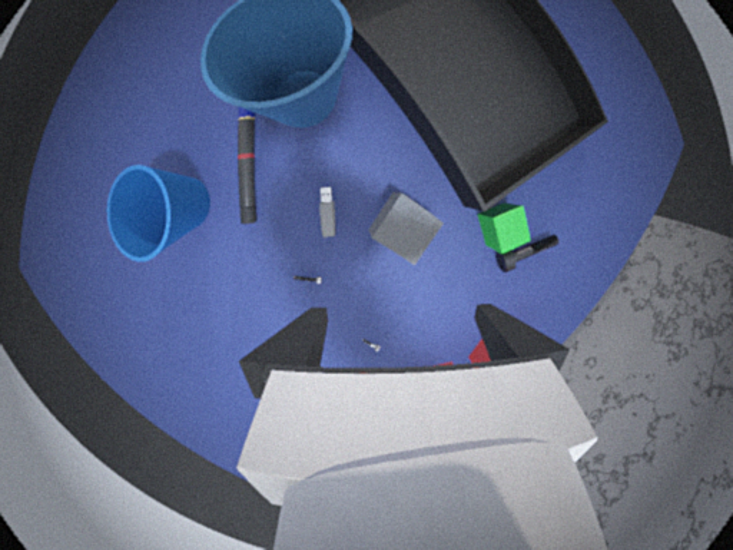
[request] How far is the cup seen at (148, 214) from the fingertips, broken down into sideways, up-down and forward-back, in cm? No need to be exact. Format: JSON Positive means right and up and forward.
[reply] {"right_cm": -21, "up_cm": 4, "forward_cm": 8}
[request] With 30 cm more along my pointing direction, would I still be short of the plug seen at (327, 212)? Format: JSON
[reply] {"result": false}
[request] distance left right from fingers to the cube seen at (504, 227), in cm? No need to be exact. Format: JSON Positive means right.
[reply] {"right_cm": 10}
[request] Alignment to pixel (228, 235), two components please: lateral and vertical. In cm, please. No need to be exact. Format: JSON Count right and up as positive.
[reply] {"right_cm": -15, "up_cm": 0}
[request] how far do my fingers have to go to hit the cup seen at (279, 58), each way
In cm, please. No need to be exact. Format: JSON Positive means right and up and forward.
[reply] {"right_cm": -8, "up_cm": 15, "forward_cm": 10}
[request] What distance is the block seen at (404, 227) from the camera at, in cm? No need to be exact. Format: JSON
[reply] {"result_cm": 19}
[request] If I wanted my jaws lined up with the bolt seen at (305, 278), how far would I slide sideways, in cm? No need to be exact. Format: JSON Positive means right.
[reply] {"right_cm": -7}
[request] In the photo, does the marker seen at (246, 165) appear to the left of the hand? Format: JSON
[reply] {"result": true}
